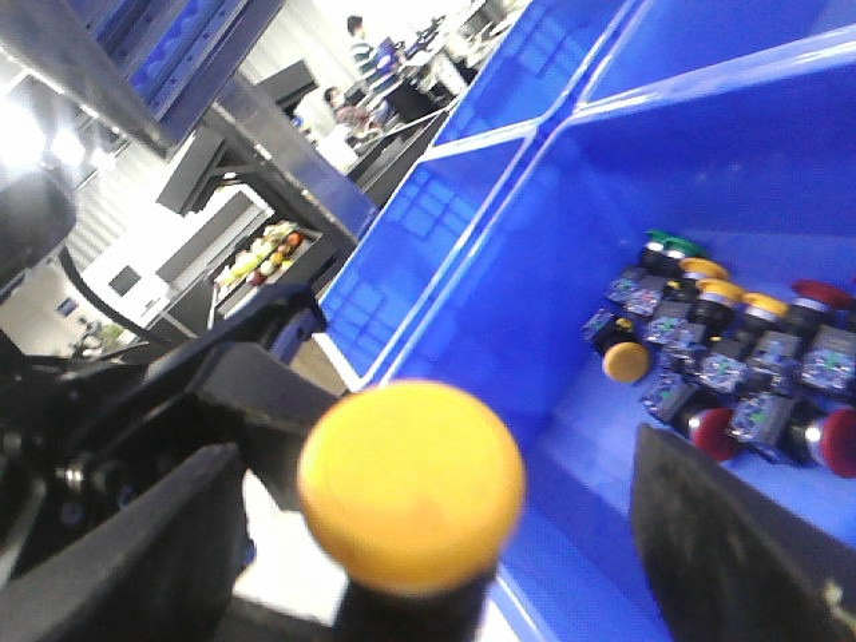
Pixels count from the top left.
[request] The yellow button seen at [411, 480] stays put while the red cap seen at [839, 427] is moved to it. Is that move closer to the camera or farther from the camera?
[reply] closer
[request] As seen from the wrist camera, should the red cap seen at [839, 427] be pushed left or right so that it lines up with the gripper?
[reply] left
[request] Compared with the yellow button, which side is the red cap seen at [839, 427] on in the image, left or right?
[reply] right
